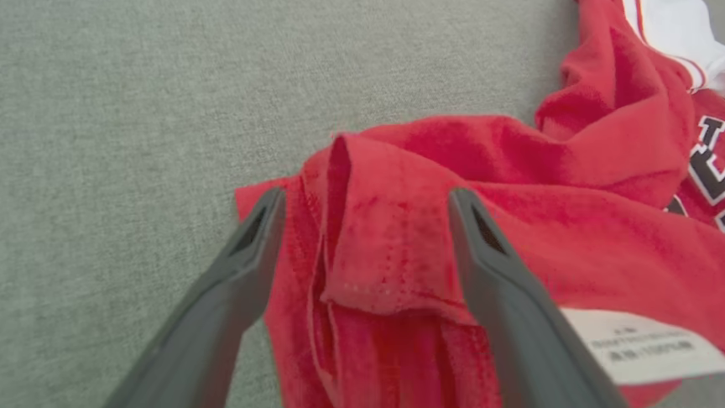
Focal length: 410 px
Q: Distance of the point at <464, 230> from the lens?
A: 8.9 centimeters
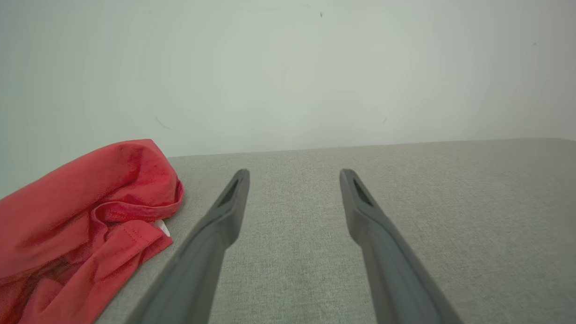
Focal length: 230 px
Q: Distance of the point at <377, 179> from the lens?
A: 31.8 centimeters
